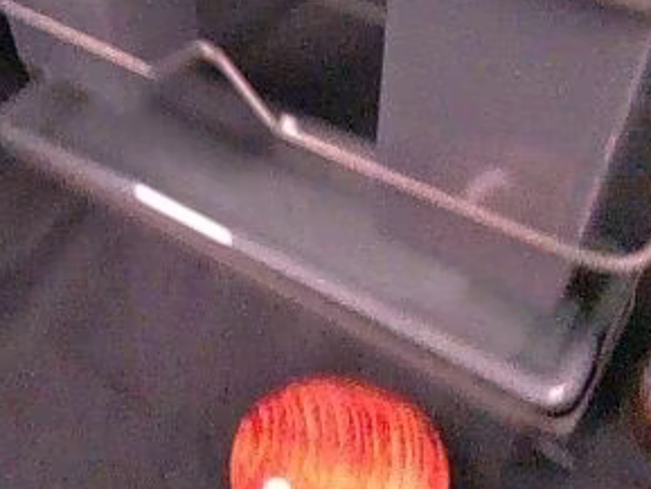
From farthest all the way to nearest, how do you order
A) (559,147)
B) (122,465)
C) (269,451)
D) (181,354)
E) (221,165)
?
(221,165) → (181,354) → (122,465) → (269,451) → (559,147)

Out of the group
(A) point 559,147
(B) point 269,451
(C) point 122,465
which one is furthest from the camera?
(C) point 122,465

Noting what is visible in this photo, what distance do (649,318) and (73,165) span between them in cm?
20.7

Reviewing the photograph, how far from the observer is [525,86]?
20.2 cm

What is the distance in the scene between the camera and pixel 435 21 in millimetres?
203

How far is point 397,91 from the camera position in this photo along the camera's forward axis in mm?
225

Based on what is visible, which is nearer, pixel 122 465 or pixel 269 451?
pixel 269 451

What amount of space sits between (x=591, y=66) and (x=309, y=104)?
0.190 metres

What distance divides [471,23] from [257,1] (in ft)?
0.773

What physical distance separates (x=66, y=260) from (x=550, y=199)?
0.568ft

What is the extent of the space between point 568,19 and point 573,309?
0.383ft

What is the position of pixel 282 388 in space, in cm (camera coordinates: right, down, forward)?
(-1.4, 4.6, 28.4)

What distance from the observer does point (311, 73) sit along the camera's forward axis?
0.383 meters

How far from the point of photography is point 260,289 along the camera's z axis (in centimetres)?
30.5

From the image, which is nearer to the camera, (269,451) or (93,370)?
(269,451)

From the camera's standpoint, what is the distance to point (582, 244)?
0.760 feet

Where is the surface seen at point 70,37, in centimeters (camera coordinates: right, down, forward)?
(-7.9, -6.5, 26.7)

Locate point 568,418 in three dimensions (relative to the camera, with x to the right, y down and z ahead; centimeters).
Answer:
(7.0, 5.0, 26.7)

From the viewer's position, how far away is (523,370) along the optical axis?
0.266m

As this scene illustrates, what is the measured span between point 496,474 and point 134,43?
0.571 ft

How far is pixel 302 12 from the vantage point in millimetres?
411

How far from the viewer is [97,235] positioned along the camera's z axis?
1.045 feet

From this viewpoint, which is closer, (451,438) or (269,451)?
(269,451)
